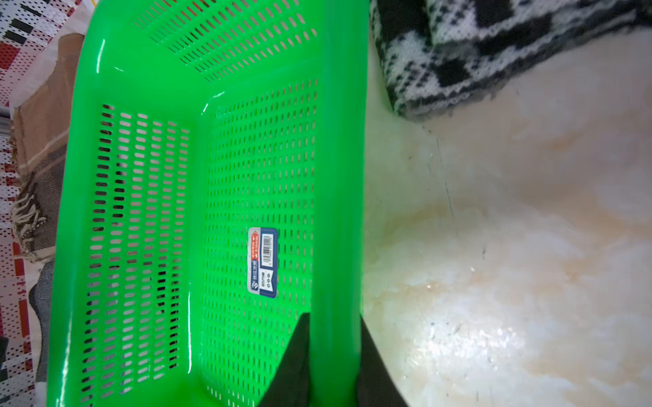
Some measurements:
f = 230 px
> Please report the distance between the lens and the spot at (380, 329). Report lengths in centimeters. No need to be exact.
The distance between the lens and the spot at (380, 329) is 18 cm.
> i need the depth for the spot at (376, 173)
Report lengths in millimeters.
In this image, the depth of the spot at (376, 173) is roughly 190 mm.
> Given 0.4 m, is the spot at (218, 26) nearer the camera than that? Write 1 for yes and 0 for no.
1
